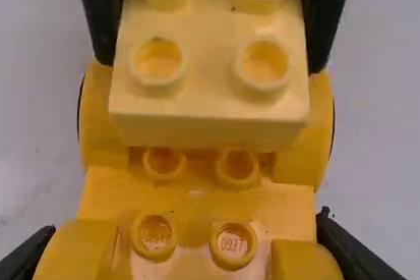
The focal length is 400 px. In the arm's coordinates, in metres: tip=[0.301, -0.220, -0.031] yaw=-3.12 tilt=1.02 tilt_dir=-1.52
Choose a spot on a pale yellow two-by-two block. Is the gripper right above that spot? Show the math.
Pale yellow two-by-two block: pixel (210, 46)
Going straight down, the gripper lands at: (184, 243)
Error right in the image ≈ 0.006 m
Error up in the image ≈ 0.023 m
Image right, in the arm's axes = (cos(yaw), sin(yaw)) = (cos(-3.12), sin(-3.12)) = (-1.000, -0.022)
Image up, in the arm's axes = (-sin(yaw), cos(yaw)) = (0.022, -1.000)
Move = error right × image right + error up × image up = 0.006 × (-1.000, -0.022) + 0.023 × (0.022, -1.000) = (-0.005, -0.023) m
Target = tip + move = (0.301, -0.220) + (-0.005, -0.023) = (0.296, -0.243) m
Length of the move = √((-0.005)² + (-0.023)²) = 0.024 m
Lined up (within 0.02 m)? 0.024 ≥ 0.02, so no
